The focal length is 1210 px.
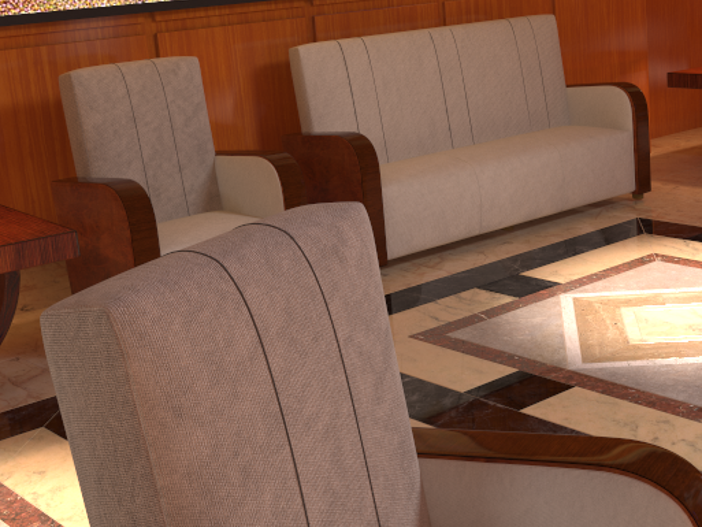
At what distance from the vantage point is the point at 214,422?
4.60 ft

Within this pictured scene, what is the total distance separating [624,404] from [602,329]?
693mm

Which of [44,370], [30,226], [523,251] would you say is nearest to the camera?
[30,226]

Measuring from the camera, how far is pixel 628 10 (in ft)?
22.5

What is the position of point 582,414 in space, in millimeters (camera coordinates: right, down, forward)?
(650, 424, 3385)

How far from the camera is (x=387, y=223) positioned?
16.4ft

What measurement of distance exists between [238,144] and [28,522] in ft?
8.56

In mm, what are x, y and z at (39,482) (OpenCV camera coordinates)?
(-819, 577, 3325)

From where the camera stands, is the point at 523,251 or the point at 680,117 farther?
the point at 680,117

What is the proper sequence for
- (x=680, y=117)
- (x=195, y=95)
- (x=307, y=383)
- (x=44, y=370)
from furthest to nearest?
(x=680, y=117)
(x=195, y=95)
(x=44, y=370)
(x=307, y=383)

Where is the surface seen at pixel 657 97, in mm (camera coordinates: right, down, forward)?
(1985, -1073, 7692)

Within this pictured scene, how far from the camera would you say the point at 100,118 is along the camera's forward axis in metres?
4.51

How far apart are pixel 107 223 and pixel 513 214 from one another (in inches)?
76.4

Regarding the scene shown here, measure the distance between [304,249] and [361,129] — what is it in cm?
380

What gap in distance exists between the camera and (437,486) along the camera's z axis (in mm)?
1788

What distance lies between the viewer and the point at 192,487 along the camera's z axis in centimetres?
138

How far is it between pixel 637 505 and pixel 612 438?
133mm

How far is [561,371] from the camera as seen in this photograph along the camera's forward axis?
3.73m

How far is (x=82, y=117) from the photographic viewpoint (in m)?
4.50

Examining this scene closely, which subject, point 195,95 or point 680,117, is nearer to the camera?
point 195,95

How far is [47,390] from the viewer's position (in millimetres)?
4041

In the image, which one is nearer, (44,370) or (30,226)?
(30,226)

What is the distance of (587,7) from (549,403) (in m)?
3.72
